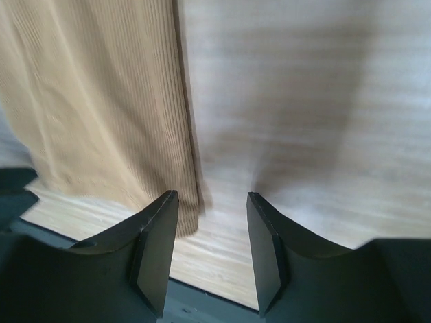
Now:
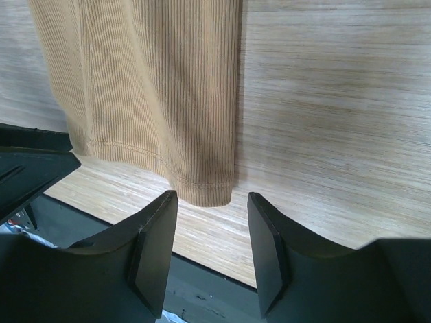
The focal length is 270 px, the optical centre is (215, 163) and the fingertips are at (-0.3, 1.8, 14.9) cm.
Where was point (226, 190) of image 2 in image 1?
[192, 220]
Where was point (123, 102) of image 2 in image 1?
[81, 140]
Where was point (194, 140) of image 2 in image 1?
[153, 175]
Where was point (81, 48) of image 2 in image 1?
[31, 92]
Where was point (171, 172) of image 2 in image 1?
[136, 205]
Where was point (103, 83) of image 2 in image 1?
[59, 124]
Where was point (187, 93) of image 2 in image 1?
[139, 132]
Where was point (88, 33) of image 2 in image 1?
[35, 78]
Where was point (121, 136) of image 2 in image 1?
[84, 171]
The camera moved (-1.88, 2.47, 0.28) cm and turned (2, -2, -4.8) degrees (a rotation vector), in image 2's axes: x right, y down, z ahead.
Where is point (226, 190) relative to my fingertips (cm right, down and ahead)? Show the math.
Match in image 1: (192, 220)
Lens distortion: small
Corrected for the turn = (192, 220) rotated by (-2, 2, 4.8) degrees = (196, 228)
Disparity in y = 228 - 190 = 38 px
Pixels from centre = 228 - 163 = 65 px
Depth = (focal length * move down - pixels from centre * move ahead) / disparity = (270 * 2.47 - 65 * 0.28) / 38 = (666.9 - 18.2) / 38 = 648.7 / 38 = 17.1 cm
Right of the camera = (x - centre x) * depth / focal length = (226 - 215) * 17.1 / 270 = 0.7 cm
Down from the camera = (y - centre y) * depth / focal length = (190 - 163) * 17.1 / 270 = 1.7 cm
Offset = (right, down, depth) - fingertips = (0.7, 1.7, 17.1) - (-0.3, 1.8, 14.9) = (1.0, -0.1, 2.2) cm
Is that point where the fingertips would close? maybe
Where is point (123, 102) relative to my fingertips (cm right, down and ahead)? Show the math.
Match in image 1: (81, 140)
Lens distortion: small
Corrected for the turn = (81, 140) rotated by (-2, 2, 4.8) degrees = (95, 139)
Disparity in y = 139 - 102 = 37 px
Pixels from centre = 139 - 163 = -24 px
Depth = (focal length * move down - pixels from centre * move ahead) / disparity = (270 * 2.47 - (-24) * 0.28) / 37 = (666.9 - (-6.72)) / 37 = 673.62 / 37 = 18.2 cm
Right of the camera = (x - centre x) * depth / focal length = (123 - 215) * 18.2 / 270 = -6.2 cm
Down from the camera = (y - centre y) * depth / focal length = (102 - 163) * 18.2 / 270 = -4.1 cm
Offset = (right, down, depth) - fingertips = (-6.2, -4.1, 18.2) - (-0.3, 1.8, 14.9) = (-5.9, -5.9, 3.3) cm
Is that point where the fingertips would close? no
